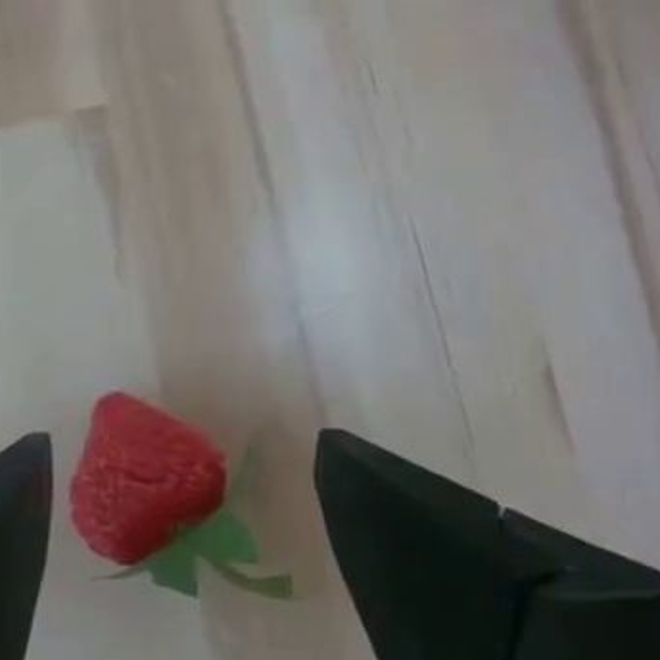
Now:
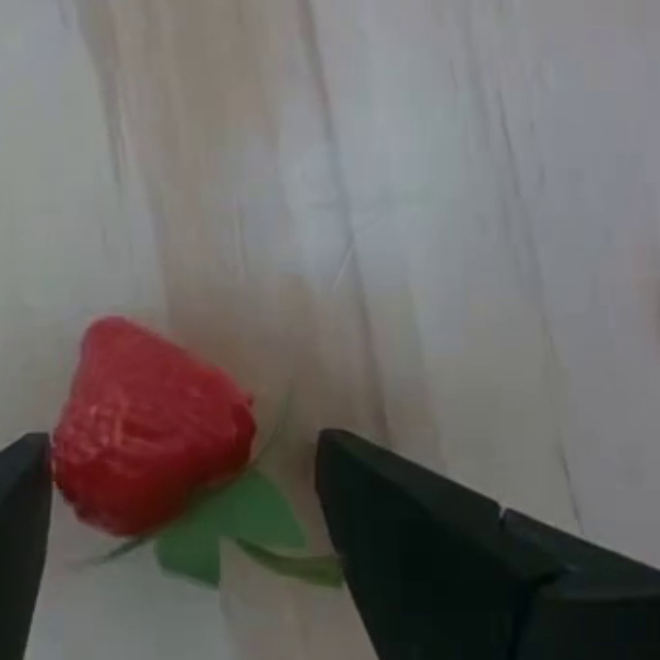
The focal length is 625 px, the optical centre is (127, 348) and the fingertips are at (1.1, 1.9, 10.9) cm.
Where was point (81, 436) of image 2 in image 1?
[92, 483]
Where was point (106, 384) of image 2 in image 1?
[111, 443]
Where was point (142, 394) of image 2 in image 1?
[139, 450]
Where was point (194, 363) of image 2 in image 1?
[179, 427]
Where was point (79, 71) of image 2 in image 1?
[92, 200]
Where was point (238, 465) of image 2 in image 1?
[213, 504]
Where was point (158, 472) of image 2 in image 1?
[151, 510]
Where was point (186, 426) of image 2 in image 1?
[172, 474]
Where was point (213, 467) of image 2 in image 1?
[193, 505]
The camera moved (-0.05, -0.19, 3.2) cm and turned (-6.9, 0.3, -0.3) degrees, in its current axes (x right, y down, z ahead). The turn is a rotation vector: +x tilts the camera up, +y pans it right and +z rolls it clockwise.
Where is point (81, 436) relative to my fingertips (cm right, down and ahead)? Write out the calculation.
Match in image 1: (92, 483)
Lens distortion: small
With the camera's turn undone = (92, 483) rotated by (6.9, -0.3, 0.3) degrees = (89, 406)
Disparity in y = 406 - 436 = -30 px
Pixels from centre = 406 - 348 = 58 px
Depth = (focal length × move down - pixels from centre × move ahead) / disparity = (625 × (-0.19) - 58 × 3.2) / (-30) = (-118.75 - 185.6) / (-30) = -304.35 / (-30) = 10.1 cm
Right of the camera = (x - centre x) × depth / focal length = (81 - 127) × 10.1 / 625 = -0.7 cm
Down from the camera = (y - centre y) × depth / focal length = (436 - 348) × 10.1 / 625 = 1.4 cm
Offset = (right, down, depth) - fingertips = (-0.7, 1.4, 10.1) - (1.1, 1.9, 10.9) = (-1.8, -0.5, -0.8) cm
Would closing now pinch that exact spot? yes
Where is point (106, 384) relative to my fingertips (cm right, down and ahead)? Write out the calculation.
Match in image 1: (111, 443)
Lens distortion: small
With the camera's turn undone = (111, 443) rotated by (6.9, -0.3, 0.3) degrees = (108, 367)
Disparity in y = 367 - 384 = -17 px
Pixels from centre = 367 - 348 = 19 px
Depth = (focal length × move down - pixels from centre × move ahead) / disparity = (625 × (-0.19) - 19 × 3.2) / (-17) = (-118.75 - 60.8) / (-17) = -179.55 / (-17) = 10.6 cm
Right of the camera = (x - centre x) × depth / focal length = (106 - 127) × 10.6 / 625 = -0.4 cm
Down from the camera = (y - centre y) × depth / focal length = (384 - 348) × 10.6 / 625 = 0.6 cm
Offset = (right, down, depth) - fingertips = (-0.4, 0.6, 10.6) - (1.1, 1.9, 10.9) = (-1.5, -1.3, -0.3) cm
Would closing now pinch that exact spot? maybe
